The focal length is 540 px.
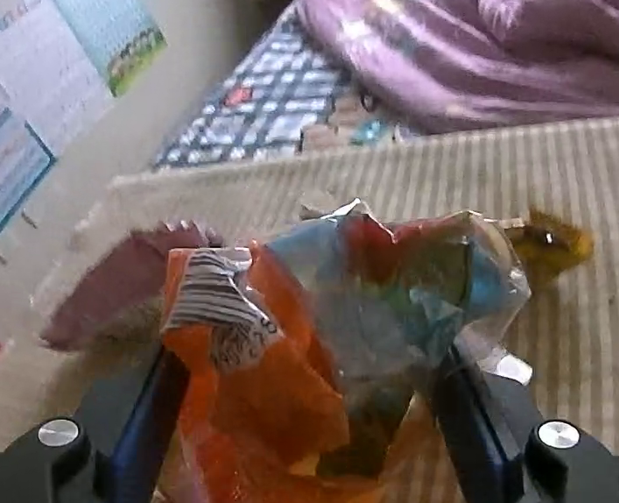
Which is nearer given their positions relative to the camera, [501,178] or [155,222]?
[501,178]

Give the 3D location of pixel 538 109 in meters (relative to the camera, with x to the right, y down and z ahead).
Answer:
(0.359, -0.215, 0.767)

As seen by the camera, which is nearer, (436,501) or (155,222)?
(436,501)

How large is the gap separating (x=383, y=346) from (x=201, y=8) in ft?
8.398

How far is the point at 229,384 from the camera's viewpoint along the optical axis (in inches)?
3.97

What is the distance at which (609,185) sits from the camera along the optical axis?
0.896ft

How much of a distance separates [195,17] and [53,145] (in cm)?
99.1

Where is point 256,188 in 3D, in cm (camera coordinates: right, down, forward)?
(-4.0, -4.7, 40.1)

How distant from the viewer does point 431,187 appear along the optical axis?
13.06 inches

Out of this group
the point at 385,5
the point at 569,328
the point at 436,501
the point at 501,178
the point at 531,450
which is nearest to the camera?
the point at 531,450

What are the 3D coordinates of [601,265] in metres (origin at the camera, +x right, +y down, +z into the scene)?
(0.147, 0.010, 0.244)

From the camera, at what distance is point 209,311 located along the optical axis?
0.323 feet

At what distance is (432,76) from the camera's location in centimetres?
97.7

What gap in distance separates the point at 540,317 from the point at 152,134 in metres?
2.112

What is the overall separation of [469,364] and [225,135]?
1115mm

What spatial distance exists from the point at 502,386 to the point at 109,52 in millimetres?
2143

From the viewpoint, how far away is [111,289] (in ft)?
1.038

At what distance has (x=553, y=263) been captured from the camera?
0.785 ft

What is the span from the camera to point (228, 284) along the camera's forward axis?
0.336 feet

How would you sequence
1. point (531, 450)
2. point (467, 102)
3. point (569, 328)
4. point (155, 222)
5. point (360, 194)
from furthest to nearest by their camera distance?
point (467, 102), point (155, 222), point (360, 194), point (569, 328), point (531, 450)

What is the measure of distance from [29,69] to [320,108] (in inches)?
45.88

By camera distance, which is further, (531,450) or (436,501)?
(436,501)

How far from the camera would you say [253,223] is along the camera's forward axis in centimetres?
37.5
